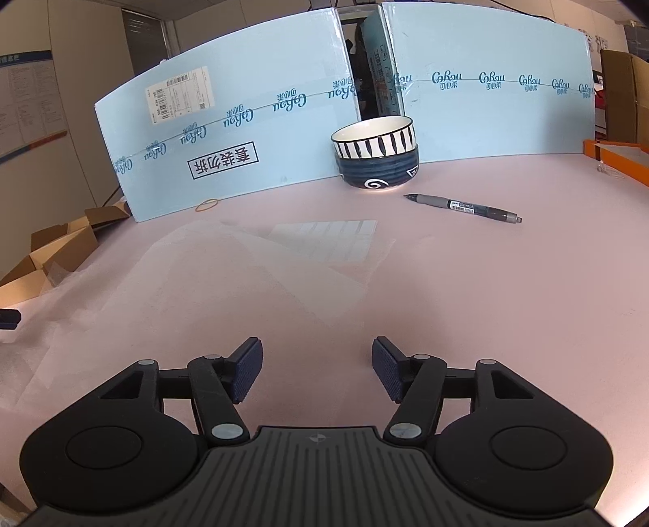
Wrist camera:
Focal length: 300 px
camera to the point at (359, 383) distance pls
A) 0.069 m B) 0.335 m C) 0.736 m D) 0.152 m
D
Does the point at (260, 210) or the point at (533, 220) sit farther from the camera?
A) the point at (533, 220) B) the point at (260, 210)
B
The point at (496, 375) or the point at (194, 273), which one's closer?
A) the point at (194, 273) B) the point at (496, 375)
B
I need the actual distance from the point at (359, 383) to the point at (496, 375), not the on-screen one.
A) 0.449 m B) 0.261 m C) 0.151 m D) 0.088 m
D
Which object lies further away from the lens, the point at (329, 215) or the point at (510, 156)?
A) the point at (510, 156) B) the point at (329, 215)
A
What distance is there between the point at (329, 215) and the point at (510, 156)?
A) 0.254 m B) 0.368 m
B
Determine the distance from the point at (194, 273) to the point at (533, 220).
A) 0.227 m B) 0.549 m C) 0.353 m
C
